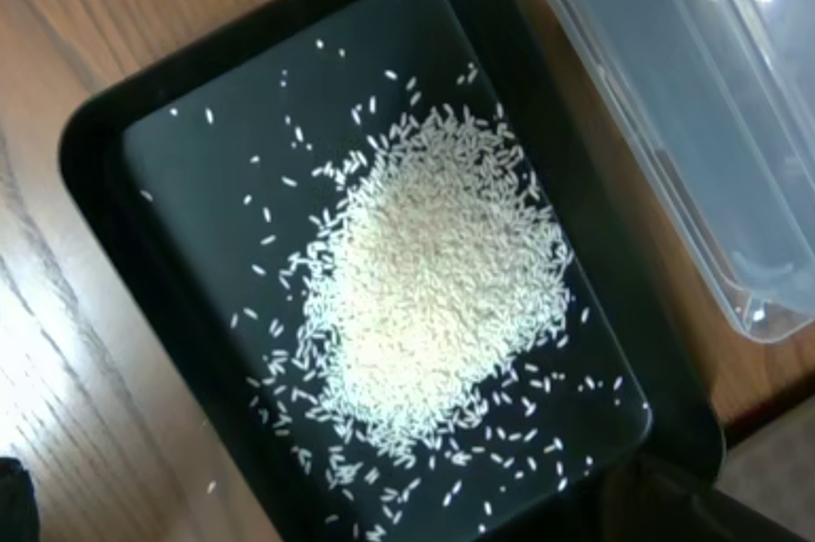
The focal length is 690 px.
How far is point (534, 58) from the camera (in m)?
0.28
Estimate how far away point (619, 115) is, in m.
0.31
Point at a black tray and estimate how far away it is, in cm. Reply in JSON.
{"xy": [411, 7], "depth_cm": 30.0}
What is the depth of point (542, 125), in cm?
30.1
